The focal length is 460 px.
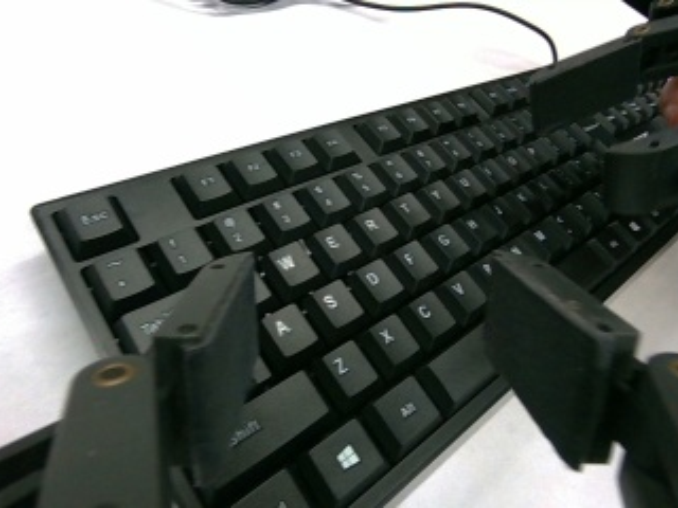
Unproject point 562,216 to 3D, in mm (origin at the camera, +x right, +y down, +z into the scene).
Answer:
(103, -17, 212)

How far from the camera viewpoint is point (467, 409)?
0.147m

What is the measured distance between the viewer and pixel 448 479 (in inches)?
5.80

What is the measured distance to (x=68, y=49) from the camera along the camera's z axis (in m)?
0.208

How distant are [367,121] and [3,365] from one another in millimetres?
159

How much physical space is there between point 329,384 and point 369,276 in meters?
0.040

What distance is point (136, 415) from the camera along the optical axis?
0.058 m

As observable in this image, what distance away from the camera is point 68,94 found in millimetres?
193

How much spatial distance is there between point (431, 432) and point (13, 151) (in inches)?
6.99

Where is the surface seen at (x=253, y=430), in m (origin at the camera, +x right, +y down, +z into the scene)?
(-0.022, 0.046, 0.120)

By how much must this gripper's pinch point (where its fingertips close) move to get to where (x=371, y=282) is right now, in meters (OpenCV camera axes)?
(0.002, 0.002, 0.043)

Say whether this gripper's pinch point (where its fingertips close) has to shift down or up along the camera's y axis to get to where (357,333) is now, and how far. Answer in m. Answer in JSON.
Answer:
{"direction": "down", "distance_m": 0.019}

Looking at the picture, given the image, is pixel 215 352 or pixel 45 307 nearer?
pixel 215 352

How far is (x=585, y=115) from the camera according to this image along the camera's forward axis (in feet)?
0.612

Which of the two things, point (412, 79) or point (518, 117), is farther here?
point (412, 79)

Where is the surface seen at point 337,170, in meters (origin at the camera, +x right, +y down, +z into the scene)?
(0.000, -0.034, 0.187)

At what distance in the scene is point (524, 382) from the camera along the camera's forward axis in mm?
88

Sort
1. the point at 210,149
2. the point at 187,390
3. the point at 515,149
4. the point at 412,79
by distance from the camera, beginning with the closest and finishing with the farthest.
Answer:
1. the point at 187,390
2. the point at 210,149
3. the point at 515,149
4. the point at 412,79

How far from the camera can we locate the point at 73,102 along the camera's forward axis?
191 mm

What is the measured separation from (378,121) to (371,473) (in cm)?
14.4

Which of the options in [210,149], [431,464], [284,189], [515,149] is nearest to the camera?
[431,464]

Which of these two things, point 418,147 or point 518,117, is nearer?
point 418,147

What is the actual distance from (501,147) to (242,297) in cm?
18.4

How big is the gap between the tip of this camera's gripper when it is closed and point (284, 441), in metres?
0.049

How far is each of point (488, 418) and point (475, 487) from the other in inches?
0.99

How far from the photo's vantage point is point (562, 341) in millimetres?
76

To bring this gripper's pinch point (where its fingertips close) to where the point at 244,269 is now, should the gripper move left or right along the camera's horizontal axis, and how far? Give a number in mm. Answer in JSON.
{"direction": "left", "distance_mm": 28}
